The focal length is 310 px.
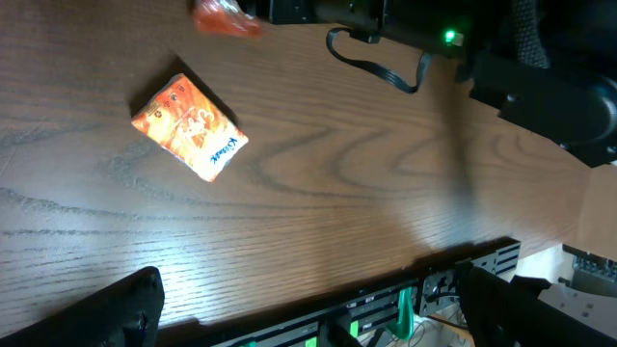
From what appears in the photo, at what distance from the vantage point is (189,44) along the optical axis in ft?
0.836

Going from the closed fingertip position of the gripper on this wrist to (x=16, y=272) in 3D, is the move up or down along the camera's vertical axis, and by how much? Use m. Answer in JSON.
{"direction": "down", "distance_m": 0.038}

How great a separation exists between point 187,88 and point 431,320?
1.667ft

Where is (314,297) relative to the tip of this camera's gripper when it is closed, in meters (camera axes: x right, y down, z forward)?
(0.006, 0.117, 0.287)

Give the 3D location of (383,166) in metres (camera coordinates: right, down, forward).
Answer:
(0.092, -0.010, 0.398)

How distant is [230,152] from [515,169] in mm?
555

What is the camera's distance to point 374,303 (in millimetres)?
416

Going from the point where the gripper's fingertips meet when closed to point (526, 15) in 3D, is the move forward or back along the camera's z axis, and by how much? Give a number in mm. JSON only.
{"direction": "forward", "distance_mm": 28}

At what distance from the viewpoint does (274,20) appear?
0.196 m

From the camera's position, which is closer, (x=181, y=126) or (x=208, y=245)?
(x=181, y=126)

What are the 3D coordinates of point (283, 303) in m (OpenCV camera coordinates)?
(-0.031, 0.148, 0.359)

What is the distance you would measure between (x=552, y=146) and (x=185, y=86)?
736 millimetres

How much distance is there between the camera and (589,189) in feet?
2.669

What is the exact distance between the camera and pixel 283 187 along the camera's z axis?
1.079ft

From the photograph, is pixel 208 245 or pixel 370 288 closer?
pixel 208 245

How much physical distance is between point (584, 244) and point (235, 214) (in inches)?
38.82

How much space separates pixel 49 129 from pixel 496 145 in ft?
1.953

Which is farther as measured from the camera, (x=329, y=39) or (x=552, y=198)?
(x=552, y=198)

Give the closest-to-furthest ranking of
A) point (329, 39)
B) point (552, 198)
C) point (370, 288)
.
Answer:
1. point (329, 39)
2. point (370, 288)
3. point (552, 198)

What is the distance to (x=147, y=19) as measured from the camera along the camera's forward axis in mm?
237

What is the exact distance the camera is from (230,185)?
0.978ft

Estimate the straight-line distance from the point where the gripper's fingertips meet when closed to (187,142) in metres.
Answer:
0.181

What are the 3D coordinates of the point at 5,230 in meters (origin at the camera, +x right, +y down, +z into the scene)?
(-0.214, 0.040, 0.218)

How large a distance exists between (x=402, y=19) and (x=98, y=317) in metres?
0.173

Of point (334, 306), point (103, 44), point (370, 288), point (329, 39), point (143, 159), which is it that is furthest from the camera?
point (370, 288)

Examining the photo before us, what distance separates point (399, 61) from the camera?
0.378 metres

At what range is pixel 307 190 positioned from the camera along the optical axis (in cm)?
34.5
